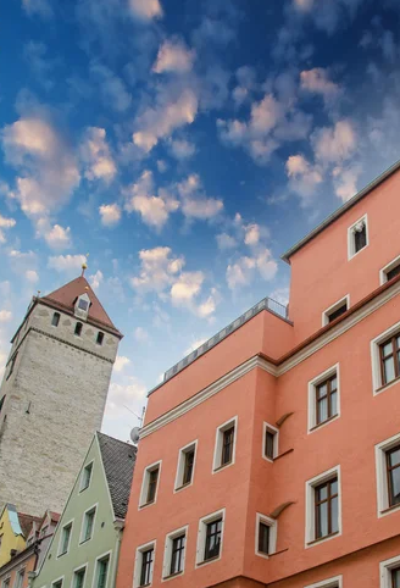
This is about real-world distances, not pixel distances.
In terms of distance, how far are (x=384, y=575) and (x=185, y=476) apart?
40.3 ft

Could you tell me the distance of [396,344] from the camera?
25132 mm

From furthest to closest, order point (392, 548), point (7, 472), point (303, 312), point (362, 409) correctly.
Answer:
point (7, 472), point (303, 312), point (362, 409), point (392, 548)

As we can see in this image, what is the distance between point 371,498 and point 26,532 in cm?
3481

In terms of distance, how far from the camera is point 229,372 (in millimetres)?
31582

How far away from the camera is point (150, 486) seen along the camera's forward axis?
111 ft

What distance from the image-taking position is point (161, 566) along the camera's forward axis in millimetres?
29571

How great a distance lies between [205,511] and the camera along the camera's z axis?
28671mm

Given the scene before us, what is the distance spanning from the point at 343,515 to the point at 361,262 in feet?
34.5

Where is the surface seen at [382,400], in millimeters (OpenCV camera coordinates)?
(5821, 3411, 24252)

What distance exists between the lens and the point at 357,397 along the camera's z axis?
83.6 feet

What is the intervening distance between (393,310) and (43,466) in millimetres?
52392

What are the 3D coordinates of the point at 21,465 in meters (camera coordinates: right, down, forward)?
(-16.70, 16.03, 70.13)

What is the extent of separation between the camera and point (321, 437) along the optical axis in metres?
26.4

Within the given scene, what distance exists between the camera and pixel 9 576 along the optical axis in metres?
45.4

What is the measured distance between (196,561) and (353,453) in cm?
757

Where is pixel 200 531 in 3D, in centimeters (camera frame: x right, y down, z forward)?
(2, 891, 2830)

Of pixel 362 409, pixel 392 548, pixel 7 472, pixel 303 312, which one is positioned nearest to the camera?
pixel 392 548

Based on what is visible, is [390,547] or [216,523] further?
[216,523]

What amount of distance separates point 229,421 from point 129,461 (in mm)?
12939

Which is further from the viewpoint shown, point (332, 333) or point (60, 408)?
point (60, 408)

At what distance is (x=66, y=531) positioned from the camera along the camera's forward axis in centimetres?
3992

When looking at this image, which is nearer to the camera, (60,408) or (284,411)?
(284,411)
